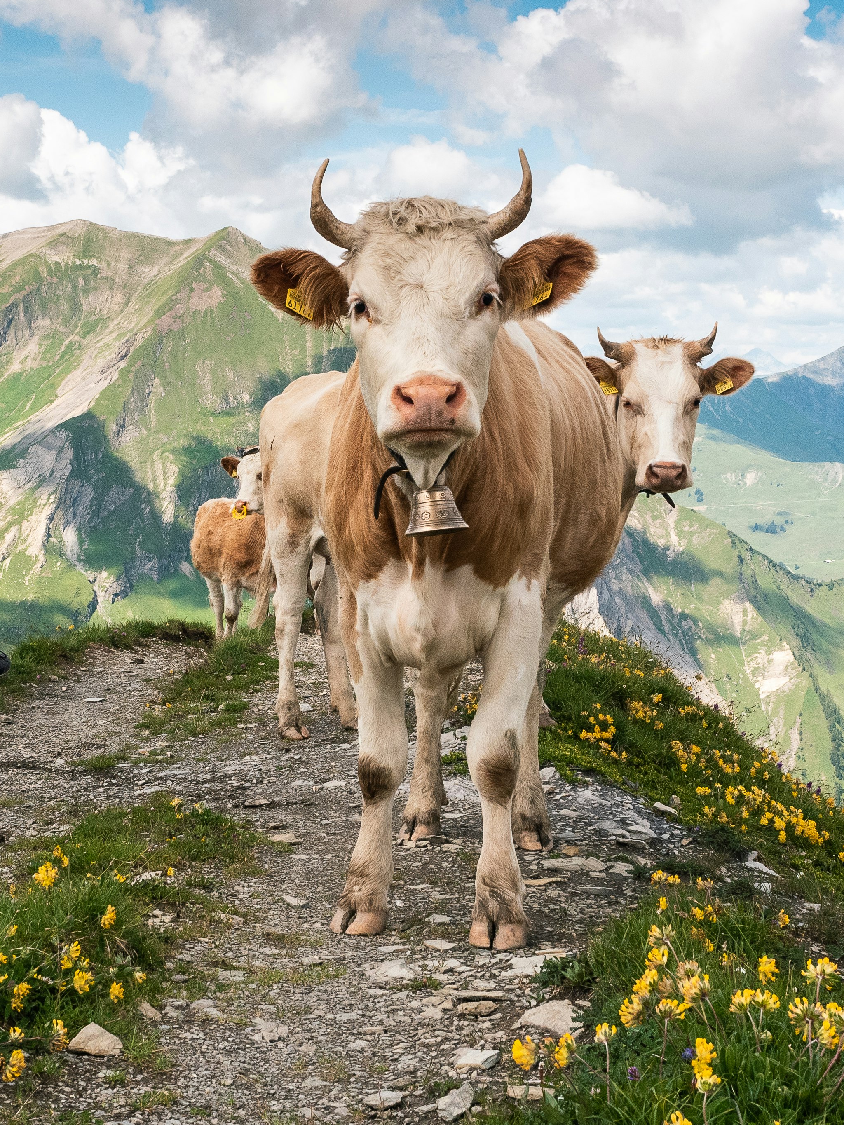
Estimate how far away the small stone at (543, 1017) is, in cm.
521.1
